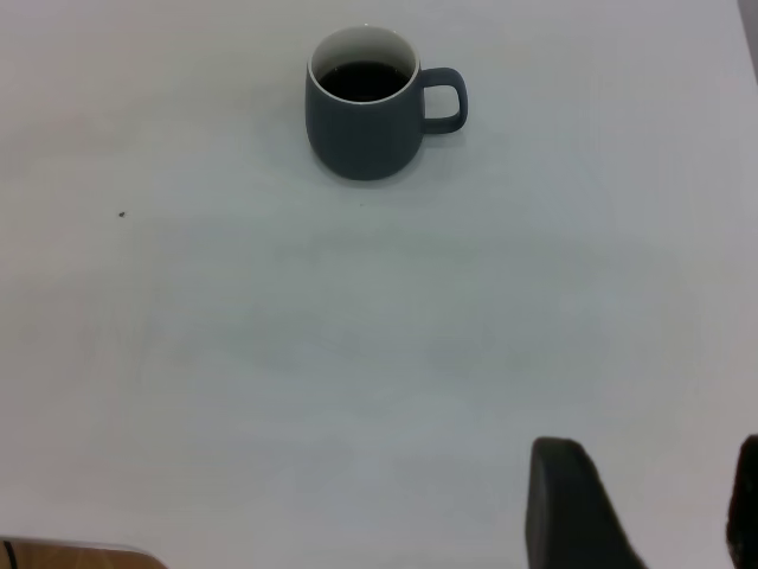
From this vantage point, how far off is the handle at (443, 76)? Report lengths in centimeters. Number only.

55.5

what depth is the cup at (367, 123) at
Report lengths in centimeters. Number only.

52.1

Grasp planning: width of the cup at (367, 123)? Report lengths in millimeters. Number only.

107

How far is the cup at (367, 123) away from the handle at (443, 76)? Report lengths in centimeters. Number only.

8.0

